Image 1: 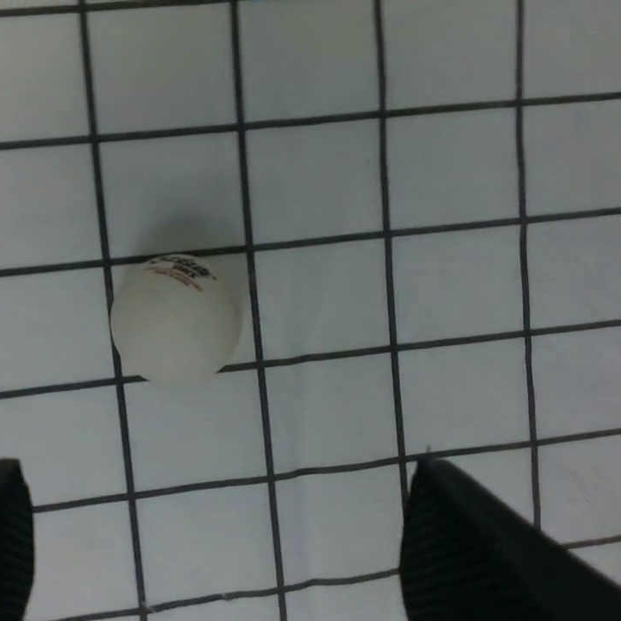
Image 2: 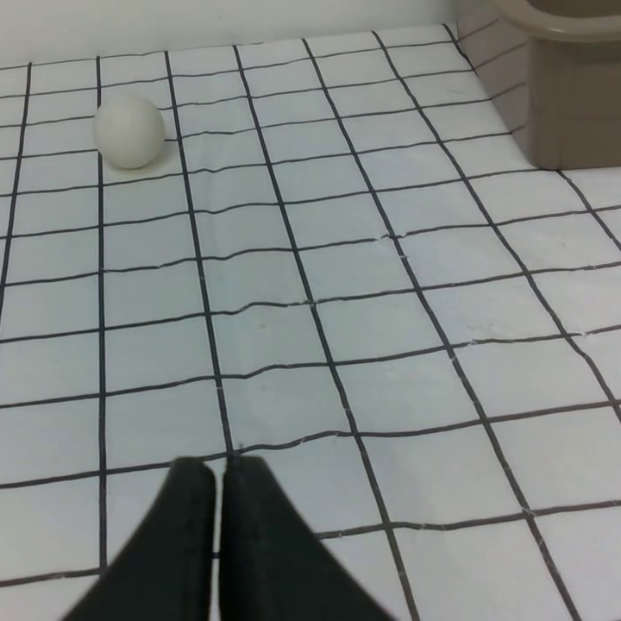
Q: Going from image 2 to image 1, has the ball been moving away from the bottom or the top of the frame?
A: The top.
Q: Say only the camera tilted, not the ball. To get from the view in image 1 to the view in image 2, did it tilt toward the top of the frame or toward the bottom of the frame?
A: Toward the bottom of the frame.
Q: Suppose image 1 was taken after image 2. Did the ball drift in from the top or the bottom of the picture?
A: The top.
